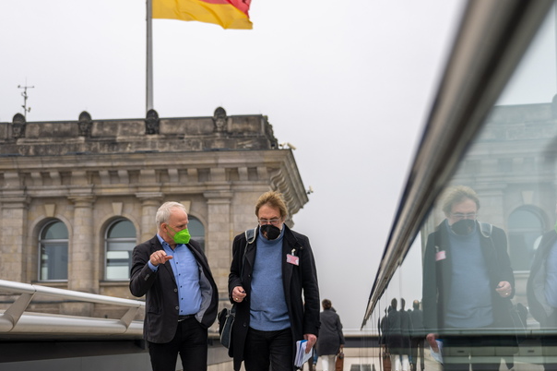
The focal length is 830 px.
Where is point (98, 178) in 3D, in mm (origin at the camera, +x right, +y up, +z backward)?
(-7280, 271, -33669)

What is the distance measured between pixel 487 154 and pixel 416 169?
0.81 m

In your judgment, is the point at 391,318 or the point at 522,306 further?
the point at 391,318

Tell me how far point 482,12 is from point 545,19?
5.0 inches

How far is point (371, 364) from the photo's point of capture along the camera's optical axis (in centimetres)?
812

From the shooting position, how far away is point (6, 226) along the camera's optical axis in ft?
111

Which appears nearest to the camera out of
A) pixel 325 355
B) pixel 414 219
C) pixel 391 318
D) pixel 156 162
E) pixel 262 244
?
pixel 414 219

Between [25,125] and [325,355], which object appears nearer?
[325,355]

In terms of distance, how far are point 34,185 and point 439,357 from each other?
33.6 m

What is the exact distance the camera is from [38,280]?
1341 inches

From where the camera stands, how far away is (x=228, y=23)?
31894 mm

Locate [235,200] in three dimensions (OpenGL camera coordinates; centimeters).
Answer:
(-167, -60, -3230)

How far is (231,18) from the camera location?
32.0 meters

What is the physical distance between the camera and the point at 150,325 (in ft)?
19.6

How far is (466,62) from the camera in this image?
118 centimetres

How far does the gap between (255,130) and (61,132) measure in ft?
27.3

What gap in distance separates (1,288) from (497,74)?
5311mm

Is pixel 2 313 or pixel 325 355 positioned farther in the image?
pixel 325 355

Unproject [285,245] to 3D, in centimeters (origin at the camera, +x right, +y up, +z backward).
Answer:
(5, -44, -597)

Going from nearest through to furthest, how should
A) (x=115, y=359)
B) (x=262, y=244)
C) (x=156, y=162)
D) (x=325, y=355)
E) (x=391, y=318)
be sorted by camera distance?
(x=391, y=318)
(x=262, y=244)
(x=115, y=359)
(x=325, y=355)
(x=156, y=162)

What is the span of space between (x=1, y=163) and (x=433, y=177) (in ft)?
111

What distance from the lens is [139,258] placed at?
6112 millimetres

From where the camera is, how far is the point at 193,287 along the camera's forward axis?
20.2 ft
